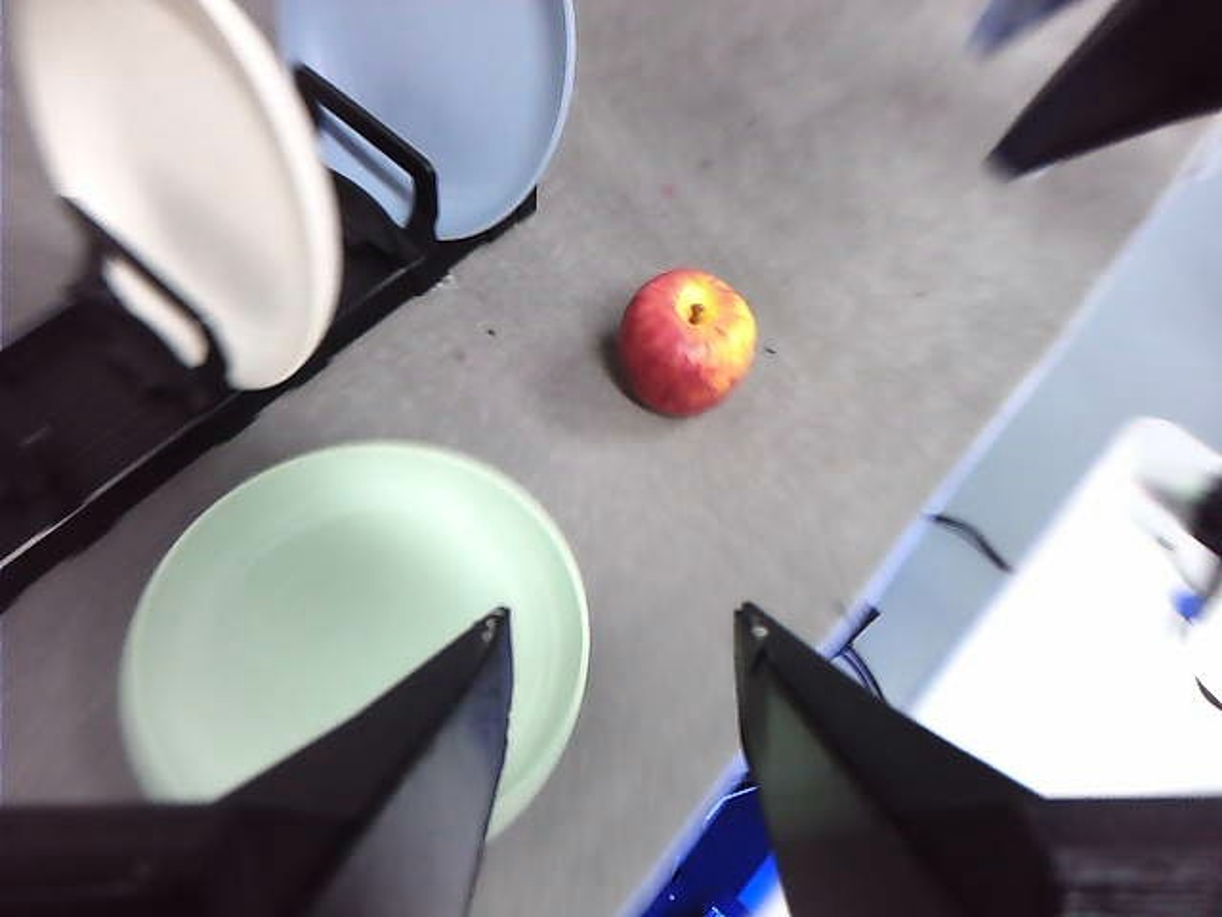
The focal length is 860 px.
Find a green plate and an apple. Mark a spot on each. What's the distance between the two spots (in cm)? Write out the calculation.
Green plate: pixel (354, 558), depth: about 42.5 cm
Apple: pixel (684, 329), depth: about 44.0 cm
Gap across the image: about 19.9 cm
Depth gap = 44.0 - 42.5 = 1.5 cm
Straight-line distance = sqrt(gap across the image^2 + depth gap^2) = sqrt(19.9^2 + 1.5^2) = 20.0 cm
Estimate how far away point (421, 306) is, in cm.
50.4
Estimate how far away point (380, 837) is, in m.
0.078
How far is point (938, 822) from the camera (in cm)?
6.8
